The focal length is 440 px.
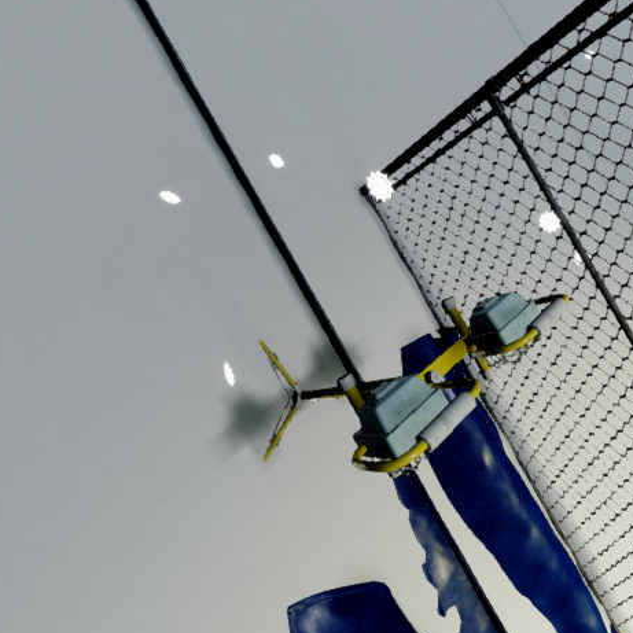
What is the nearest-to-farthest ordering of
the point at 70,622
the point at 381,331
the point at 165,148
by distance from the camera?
the point at 70,622 < the point at 165,148 < the point at 381,331

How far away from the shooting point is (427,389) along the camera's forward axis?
64.4 inches

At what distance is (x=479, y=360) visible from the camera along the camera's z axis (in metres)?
2.21

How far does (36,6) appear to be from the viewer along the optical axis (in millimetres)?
2954

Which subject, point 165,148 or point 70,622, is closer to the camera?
point 70,622

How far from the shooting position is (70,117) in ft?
9.55

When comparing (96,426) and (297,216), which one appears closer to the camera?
(96,426)

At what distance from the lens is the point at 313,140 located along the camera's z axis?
3650mm

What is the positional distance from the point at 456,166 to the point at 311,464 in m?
3.26

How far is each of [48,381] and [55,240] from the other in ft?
2.80

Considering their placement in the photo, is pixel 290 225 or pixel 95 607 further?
pixel 290 225

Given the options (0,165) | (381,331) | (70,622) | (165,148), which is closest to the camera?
(70,622)

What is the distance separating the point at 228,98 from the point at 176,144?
0.58 metres

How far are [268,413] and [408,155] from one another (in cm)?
215

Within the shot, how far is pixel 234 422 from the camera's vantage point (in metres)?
3.00

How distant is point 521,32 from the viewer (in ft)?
18.9

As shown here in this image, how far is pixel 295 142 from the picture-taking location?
3567mm

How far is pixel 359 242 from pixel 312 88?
1.48 m

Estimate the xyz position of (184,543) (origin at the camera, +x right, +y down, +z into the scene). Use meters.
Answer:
(-0.78, 1.33, 2.75)

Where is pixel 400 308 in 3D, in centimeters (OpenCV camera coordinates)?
(71, -8, 370)

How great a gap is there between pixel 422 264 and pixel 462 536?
2187 mm

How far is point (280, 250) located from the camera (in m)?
3.41

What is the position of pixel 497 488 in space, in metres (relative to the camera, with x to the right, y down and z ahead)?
(1.39, 1.30, 3.49)
